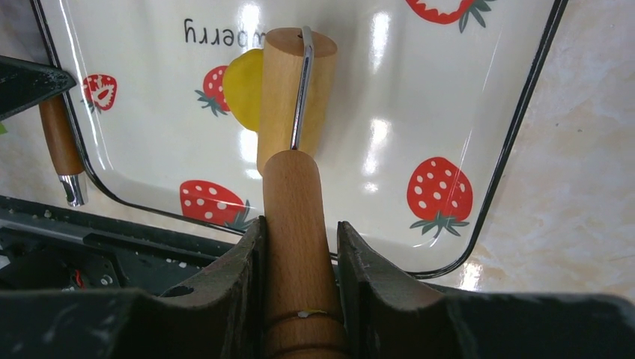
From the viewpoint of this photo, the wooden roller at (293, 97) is 7 in away.
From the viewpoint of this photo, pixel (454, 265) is 10 in away.
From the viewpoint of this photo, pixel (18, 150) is 14 in away.
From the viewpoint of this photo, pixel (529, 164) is 8 in away.
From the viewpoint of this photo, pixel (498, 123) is 8 in away.
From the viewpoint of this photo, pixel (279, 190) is 6 in away.
